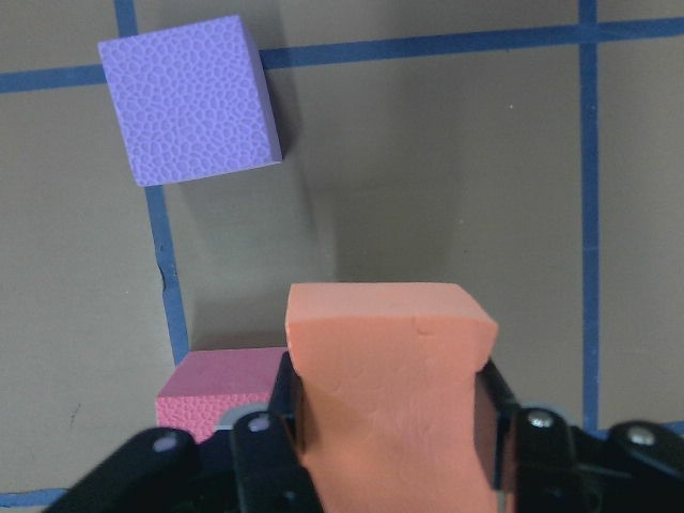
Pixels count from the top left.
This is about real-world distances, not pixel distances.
**What's the as-the-crow-flies distance from the spot at x=594, y=63 to the spot at x=543, y=326?**
The distance is about 149 mm.

**how about the spot at x=267, y=125, is it farther than 100 mm from the camera
Answer yes or no.**
yes

**In terms of distance to the camera, which is greater: the spot at x=336, y=264 or the spot at x=150, y=117?**
The spot at x=336, y=264 is further away.

**Camera-to-spot at x=594, y=63 range?**
Maybe 267 mm.

**Need to know if the spot at x=323, y=66 is further from the camera than the spot at x=185, y=148. Answer yes or no.**
yes

**Estimate how far the spot at x=323, y=66 lies from the spot at x=267, y=125 in the physical scene.**
~69 mm

